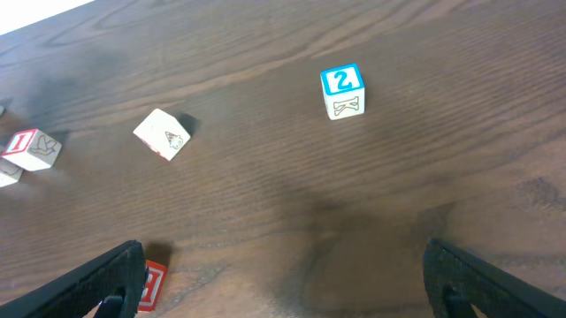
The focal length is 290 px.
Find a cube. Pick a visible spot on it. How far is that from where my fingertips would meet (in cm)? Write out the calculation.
Where the fingertips would meet: at (279, 263), depth ≈ 9.5 cm
Cube: at (342, 83), depth ≈ 22.2 cm
Ahead = object depth - fingertip depth = 22.2 - 9.5 = 12.7 cm
Right of the fingertips ≈ 4.8 cm
Down from the fingertips ≈ -9.2 cm
Distance = sqrt(ahead^2 + right^2 + down^2) = sqrt(12.7^2 + 4.8^2 + (-9.2)^2) = 16.4 cm
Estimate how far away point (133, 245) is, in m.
0.091
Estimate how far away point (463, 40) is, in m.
0.256
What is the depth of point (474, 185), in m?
0.187
